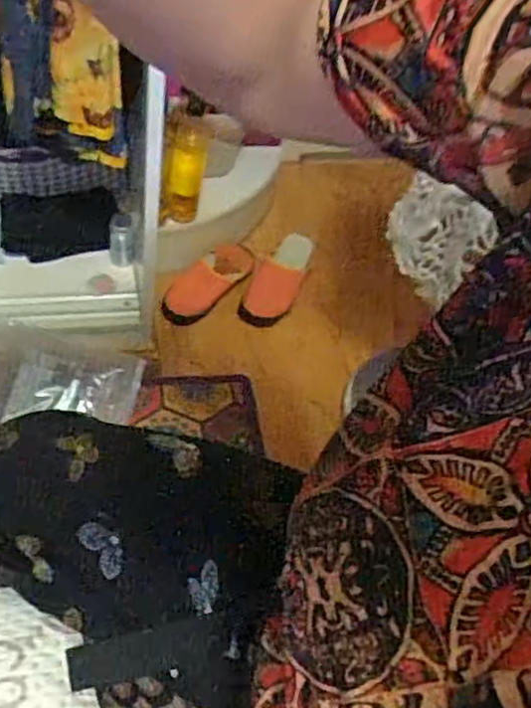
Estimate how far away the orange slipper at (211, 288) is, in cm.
136.7
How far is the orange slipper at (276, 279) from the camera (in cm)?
137.5
